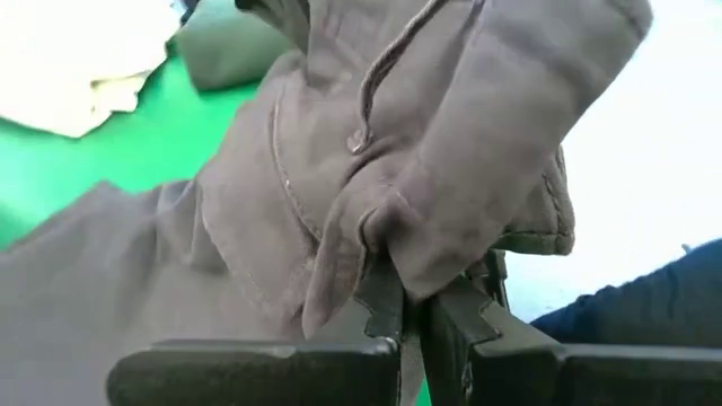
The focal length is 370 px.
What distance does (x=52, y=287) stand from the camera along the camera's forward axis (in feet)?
0.786

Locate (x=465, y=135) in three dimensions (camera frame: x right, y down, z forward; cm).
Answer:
(2.1, -1.5, 7.7)

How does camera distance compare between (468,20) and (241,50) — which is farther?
(241,50)

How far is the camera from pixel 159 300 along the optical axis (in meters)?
0.235

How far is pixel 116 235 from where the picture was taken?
0.846 feet

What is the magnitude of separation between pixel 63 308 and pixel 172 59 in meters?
0.437

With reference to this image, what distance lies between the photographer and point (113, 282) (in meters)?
0.240

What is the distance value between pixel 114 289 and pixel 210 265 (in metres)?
0.065

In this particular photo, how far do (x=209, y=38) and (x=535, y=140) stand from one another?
1.487 ft

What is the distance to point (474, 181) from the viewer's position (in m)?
0.078

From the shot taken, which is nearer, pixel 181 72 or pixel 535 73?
pixel 535 73

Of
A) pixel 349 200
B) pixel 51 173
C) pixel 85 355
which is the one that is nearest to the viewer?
pixel 349 200

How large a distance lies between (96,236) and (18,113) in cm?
35.3

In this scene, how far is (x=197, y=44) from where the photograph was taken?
430 millimetres

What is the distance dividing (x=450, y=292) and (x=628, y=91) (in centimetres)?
41.6

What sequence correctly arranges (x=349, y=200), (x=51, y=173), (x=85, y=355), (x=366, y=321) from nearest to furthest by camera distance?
(x=366, y=321) → (x=349, y=200) → (x=85, y=355) → (x=51, y=173)

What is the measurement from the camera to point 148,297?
23.6 cm

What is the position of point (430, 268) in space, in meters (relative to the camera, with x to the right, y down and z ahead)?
(0.015, 0.014, 0.081)

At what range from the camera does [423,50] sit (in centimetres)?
9.0

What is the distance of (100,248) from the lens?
0.253 metres

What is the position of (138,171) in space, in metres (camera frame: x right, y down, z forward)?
(-0.246, -0.037, 0.394)

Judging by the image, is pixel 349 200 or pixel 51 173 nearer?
pixel 349 200

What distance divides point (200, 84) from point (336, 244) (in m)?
0.441
